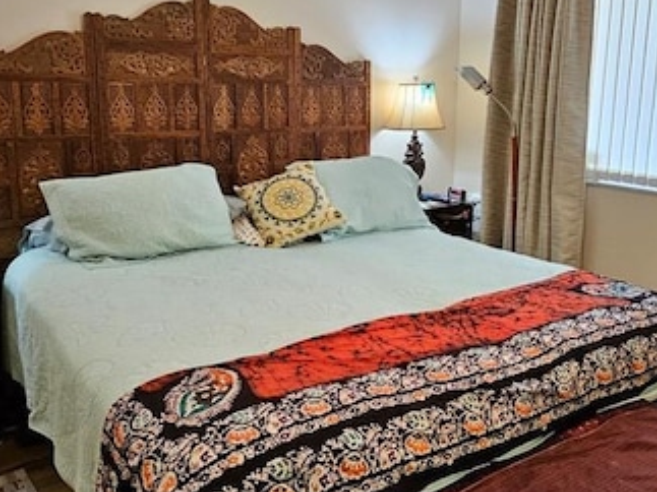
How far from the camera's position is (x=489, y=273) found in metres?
2.51

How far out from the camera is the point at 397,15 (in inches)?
151

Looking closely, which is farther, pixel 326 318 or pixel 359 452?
pixel 326 318

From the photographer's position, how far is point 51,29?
290 cm

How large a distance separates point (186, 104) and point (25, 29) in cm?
74

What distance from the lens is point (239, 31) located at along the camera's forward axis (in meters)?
3.28

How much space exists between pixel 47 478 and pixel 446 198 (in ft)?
8.13

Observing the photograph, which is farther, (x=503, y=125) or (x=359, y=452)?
(x=503, y=125)

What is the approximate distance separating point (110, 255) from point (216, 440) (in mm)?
1411

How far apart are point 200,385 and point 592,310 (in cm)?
125

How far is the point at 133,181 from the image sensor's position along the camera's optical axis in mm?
2806

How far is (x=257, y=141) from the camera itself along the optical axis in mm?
3431

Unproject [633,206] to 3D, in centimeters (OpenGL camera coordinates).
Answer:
(158, 21, -330)

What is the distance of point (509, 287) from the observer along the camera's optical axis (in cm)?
234

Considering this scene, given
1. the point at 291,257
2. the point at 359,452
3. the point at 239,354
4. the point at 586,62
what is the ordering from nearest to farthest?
the point at 359,452, the point at 239,354, the point at 291,257, the point at 586,62

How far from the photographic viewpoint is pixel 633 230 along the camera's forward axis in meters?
3.31

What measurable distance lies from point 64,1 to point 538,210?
255 cm

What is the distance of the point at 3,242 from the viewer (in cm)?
293

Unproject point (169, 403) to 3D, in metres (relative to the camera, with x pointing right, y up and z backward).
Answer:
(-0.35, -0.35, -1.53)

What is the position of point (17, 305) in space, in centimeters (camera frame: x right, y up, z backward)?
(-111, -21, -247)

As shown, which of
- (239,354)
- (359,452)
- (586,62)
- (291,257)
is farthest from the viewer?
(586,62)

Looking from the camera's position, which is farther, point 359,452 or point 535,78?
point 535,78

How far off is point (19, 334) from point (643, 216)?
2.86m
